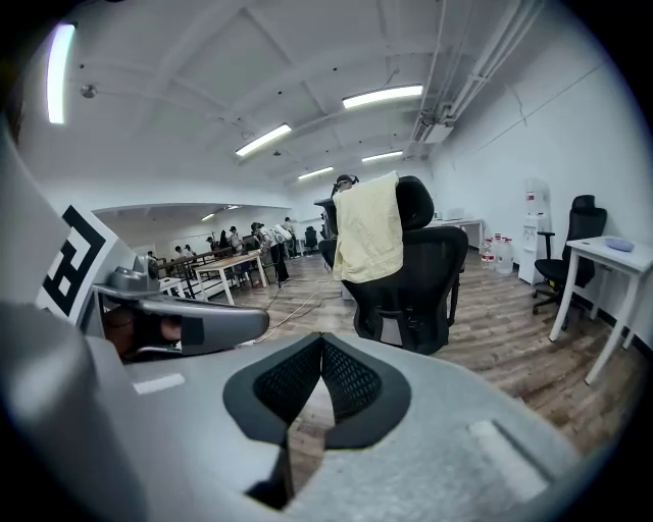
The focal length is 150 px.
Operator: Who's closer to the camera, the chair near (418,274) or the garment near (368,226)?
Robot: garment
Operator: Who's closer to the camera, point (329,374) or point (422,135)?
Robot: point (329,374)
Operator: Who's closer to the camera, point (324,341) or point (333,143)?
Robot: point (324,341)
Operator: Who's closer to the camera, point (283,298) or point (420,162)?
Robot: point (283,298)
